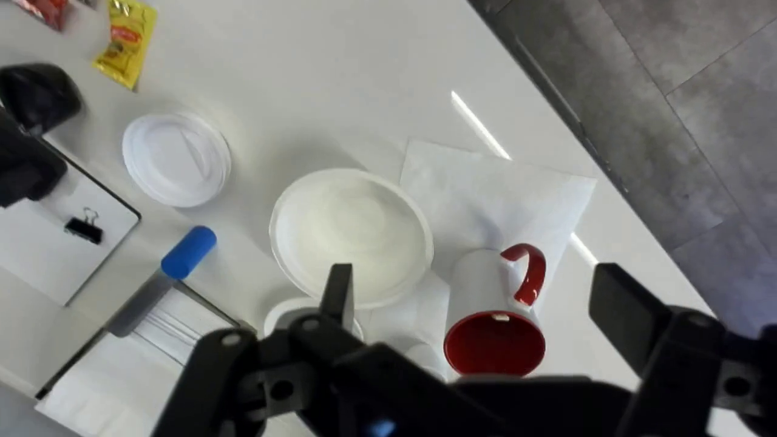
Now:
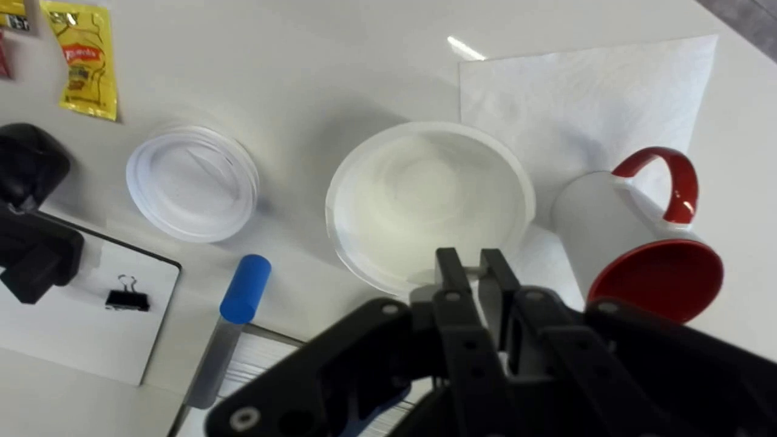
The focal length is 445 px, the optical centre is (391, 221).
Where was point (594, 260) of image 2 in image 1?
[462, 311]
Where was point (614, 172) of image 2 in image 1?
[502, 254]
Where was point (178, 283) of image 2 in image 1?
[133, 229]
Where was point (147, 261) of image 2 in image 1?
[114, 204]
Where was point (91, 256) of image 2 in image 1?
[67, 185]
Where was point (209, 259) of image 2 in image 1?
[167, 219]
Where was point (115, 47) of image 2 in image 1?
[152, 39]
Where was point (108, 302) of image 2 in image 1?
[67, 226]
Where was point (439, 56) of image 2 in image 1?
[397, 129]
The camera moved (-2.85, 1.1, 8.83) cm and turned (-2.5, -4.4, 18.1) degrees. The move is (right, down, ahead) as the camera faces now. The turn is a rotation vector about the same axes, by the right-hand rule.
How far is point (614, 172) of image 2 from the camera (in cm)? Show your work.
Match in image 1: (502, 254)
Lens distortion: small
With the camera's turn undone = (502, 254) rotated by (2.5, 4.4, -18.1) degrees = (540, 193)
Disparity in x = 540 - 614 = -74 px
Pixels from centre = 540 - 391 = 149 px
Depth = (focal length * move right - pixels from centre * move ahead) / disparity = (445 * (-2.85) - 149 * 8.83) / (-74) = (-1268.25 - 1315.67) / (-74) = -2583.92 / (-74) = 34.9 cm
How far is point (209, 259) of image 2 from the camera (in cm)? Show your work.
Match in image 1: (167, 219)
Lens distortion: small
With the camera's turn undone = (167, 219) rotated by (2.5, 4.4, -18.1) degrees = (215, 262)
Disparity in x = 215 - 209 = 6 px, too small to triangulate
Estimated depth: about 41.8 cm
